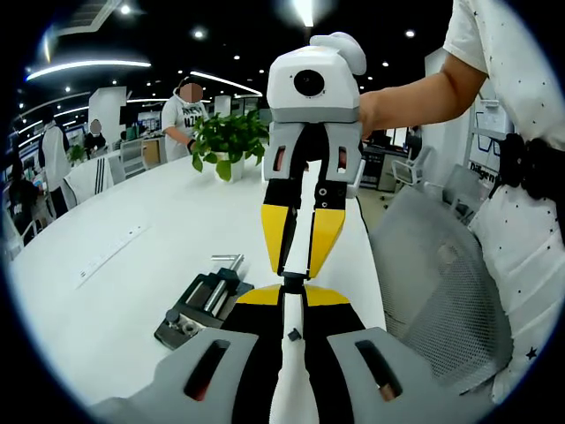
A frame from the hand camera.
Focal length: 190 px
Depth-wise, how much farther is the surface at <374, 149> than the surface at <403, 193>? In metres, please. Reply in plain English.
I'd say 2.159 metres.

Depth-wise, how much farther is the surface at <425, 170> than the surface at <200, 143>? In metres, please. Reply in plain English.
I'd say 1.220 metres.

Depth-wise, how much farther is the surface at <163, 186> than the surface at <161, 257>? In metres, please. Reply in plain English.
I'd say 0.384 metres.

What's the distance from my viewpoint to the surface at <365, 291>? In metres, please. Reply in plain English.
Somewhere near 0.296 metres.

Let me check the distance from the surface at <374, 149> to the surface at <425, 170>. In metres, please. Reply in plain English.
Best guess: 0.867 metres.

